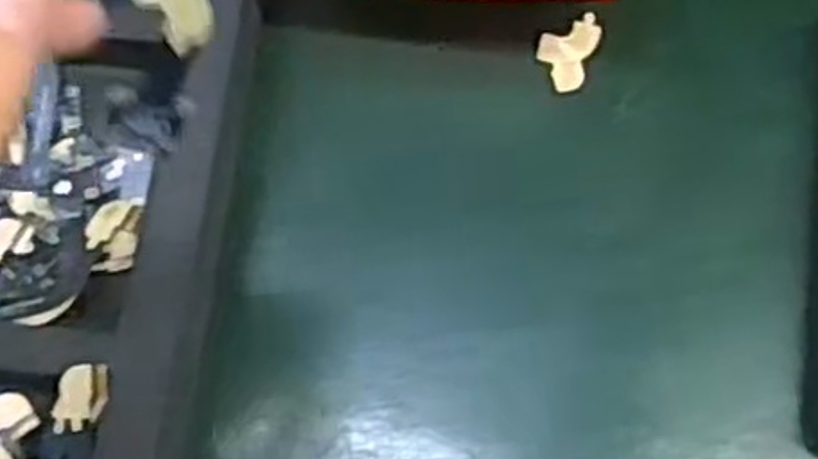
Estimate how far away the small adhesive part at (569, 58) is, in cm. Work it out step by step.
Edge pixels: (536, 61), (602, 27)
Physical span ≈ 2.7 cm
Apparent span = √((602 - 536)² + (61 - 27)²) = 74 px
Focal length ≈ 1130 px
Depth = focal length · physical span / apparent span = 1130 · 2.7 / 74 = 41.2 cm
